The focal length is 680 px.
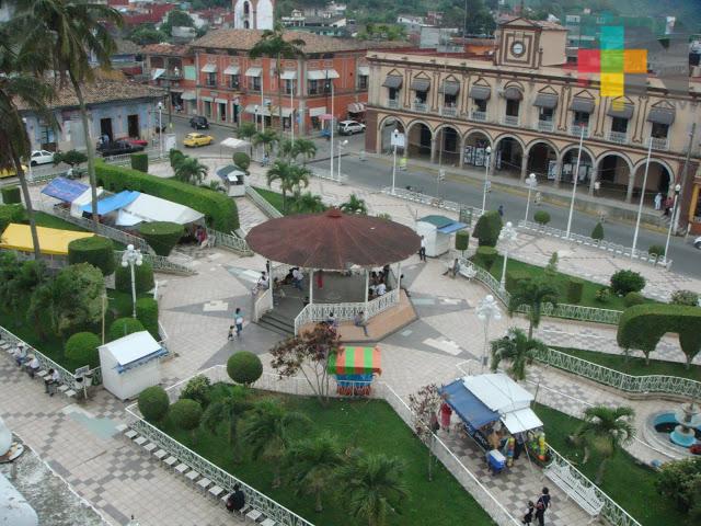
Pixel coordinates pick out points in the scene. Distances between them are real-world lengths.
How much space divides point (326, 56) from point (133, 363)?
51542 mm

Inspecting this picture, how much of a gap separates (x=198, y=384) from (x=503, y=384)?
32.0 feet

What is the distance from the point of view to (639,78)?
45.6 meters

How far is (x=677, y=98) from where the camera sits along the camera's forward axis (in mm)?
45156

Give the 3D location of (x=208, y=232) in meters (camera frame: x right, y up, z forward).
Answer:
(-7.96, 1.69, 38.25)

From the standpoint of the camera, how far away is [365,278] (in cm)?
3272

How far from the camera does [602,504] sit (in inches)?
719

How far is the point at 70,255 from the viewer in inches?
1212

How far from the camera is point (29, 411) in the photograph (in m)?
22.8

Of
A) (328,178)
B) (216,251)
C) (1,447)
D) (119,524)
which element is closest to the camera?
(1,447)

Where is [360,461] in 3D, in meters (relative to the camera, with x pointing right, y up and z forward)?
(0.25, -4.71, 16.16)

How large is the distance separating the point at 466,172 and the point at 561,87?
10674 mm

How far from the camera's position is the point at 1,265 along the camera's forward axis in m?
26.9

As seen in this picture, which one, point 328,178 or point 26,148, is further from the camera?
point 328,178

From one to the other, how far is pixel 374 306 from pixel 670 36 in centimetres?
2884

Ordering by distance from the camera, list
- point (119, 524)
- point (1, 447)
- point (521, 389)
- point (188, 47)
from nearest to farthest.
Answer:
1. point (1, 447)
2. point (119, 524)
3. point (521, 389)
4. point (188, 47)

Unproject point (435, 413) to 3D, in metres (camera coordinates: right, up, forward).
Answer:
(2.68, -4.76, 21.53)

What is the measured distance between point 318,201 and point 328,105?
35.5 meters

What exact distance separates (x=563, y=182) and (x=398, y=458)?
1696 inches

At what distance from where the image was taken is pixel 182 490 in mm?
19312

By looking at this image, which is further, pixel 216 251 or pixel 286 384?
pixel 216 251

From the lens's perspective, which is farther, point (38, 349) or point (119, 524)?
point (38, 349)

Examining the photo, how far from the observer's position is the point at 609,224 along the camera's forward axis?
46.2 m
